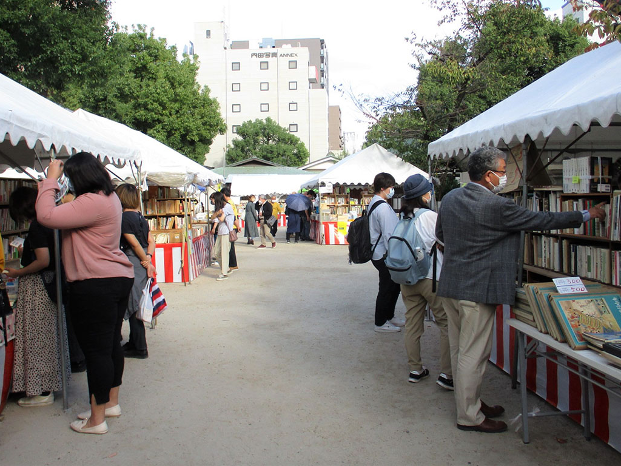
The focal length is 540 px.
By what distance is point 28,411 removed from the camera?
4.26 m

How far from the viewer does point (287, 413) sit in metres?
4.22

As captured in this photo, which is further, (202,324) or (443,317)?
(202,324)

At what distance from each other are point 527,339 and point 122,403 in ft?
11.5

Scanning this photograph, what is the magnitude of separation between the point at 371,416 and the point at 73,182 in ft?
8.95

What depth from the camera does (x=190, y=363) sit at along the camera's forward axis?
18.1ft

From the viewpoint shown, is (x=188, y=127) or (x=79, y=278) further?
(x=188, y=127)

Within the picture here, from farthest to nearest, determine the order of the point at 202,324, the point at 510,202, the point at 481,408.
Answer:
the point at 202,324 > the point at 481,408 > the point at 510,202

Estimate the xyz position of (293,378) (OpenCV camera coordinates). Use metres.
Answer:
(-0.16, 1.36, 5.04)

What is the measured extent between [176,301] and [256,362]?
367cm

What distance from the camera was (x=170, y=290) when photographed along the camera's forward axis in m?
9.80

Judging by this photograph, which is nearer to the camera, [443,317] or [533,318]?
[533,318]

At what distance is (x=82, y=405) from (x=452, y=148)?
15.2ft

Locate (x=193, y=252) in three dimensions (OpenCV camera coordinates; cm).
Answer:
(-248, 42, 1146)

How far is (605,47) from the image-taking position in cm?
551

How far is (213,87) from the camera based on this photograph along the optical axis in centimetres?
7824

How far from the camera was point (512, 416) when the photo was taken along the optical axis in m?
4.05

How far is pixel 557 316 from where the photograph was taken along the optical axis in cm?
318

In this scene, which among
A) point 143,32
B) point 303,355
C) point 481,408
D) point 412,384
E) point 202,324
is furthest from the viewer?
point 143,32

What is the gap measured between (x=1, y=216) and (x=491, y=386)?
259 inches

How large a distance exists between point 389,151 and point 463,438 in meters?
16.0

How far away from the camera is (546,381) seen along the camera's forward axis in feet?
14.0

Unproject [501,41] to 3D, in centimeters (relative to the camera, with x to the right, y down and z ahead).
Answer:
(535, -535, 1516)
